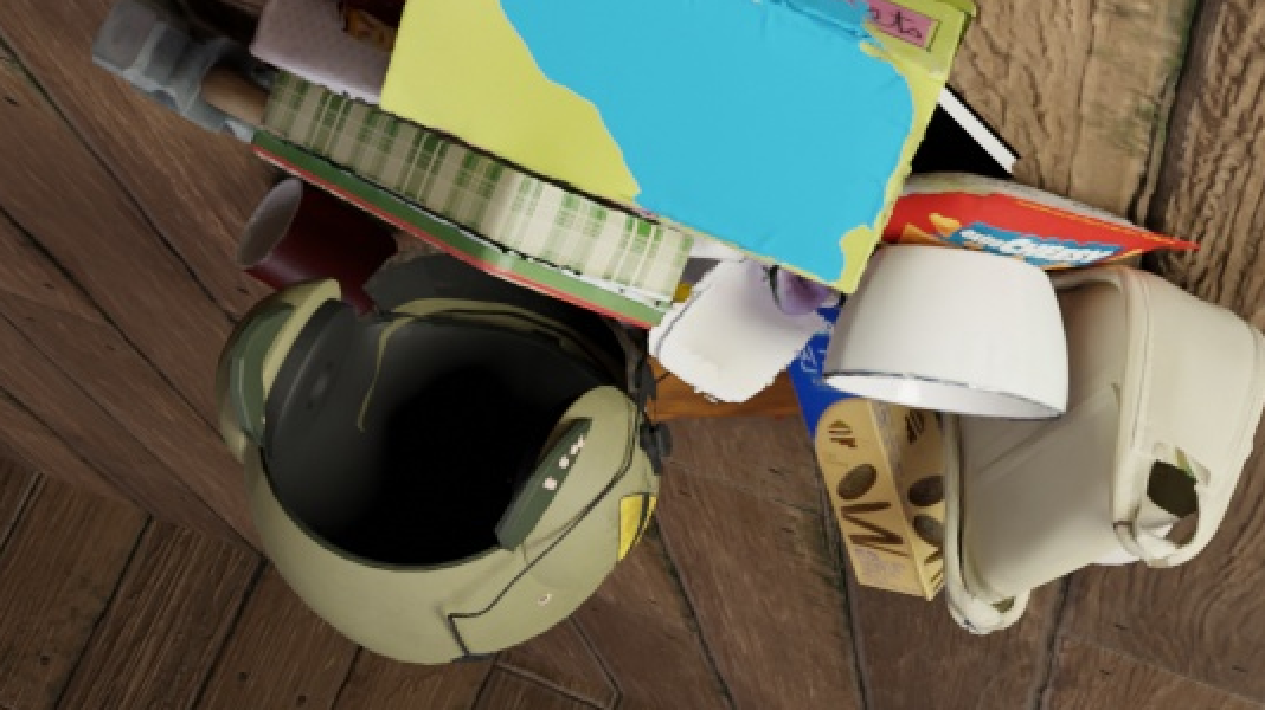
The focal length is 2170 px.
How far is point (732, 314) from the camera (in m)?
1.083
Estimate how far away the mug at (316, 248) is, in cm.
149.2
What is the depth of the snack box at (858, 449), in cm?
123.3
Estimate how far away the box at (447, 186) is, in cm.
99.3
